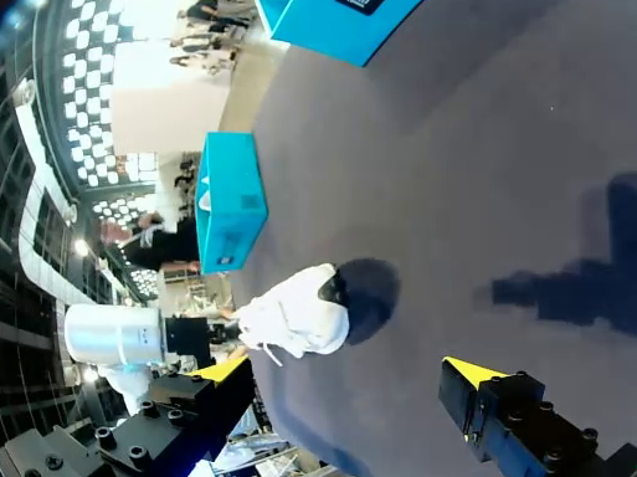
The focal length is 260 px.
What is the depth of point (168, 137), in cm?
424.2
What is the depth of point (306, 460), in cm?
295.8
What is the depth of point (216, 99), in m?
4.102
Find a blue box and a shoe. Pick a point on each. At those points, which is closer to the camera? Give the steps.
Blue box: at (229, 229), depth: about 59.9 cm
Shoe: at (301, 316), depth: about 28.7 cm
Compare the depths: 28.7 < 59.9
Closer: shoe
